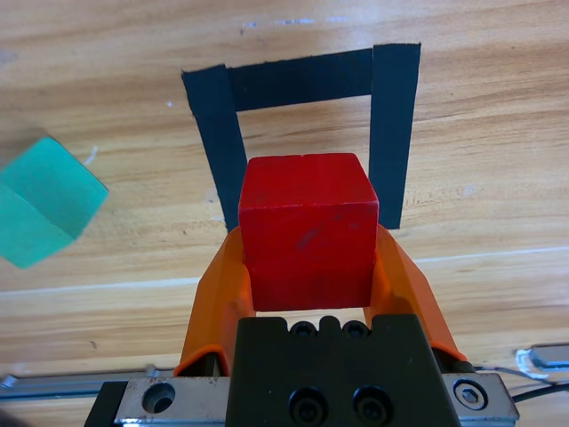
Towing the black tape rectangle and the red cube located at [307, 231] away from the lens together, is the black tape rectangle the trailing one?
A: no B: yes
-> A
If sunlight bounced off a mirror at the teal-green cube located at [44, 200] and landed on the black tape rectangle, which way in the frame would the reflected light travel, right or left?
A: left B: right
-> B
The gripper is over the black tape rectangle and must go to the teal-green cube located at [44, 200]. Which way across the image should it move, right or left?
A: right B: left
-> B
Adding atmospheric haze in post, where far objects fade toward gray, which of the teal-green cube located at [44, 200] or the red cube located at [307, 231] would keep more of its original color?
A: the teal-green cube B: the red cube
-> B
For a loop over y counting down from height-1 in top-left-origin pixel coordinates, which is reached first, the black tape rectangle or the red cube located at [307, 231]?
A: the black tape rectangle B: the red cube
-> B
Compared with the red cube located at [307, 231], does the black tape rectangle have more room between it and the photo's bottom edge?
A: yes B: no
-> A
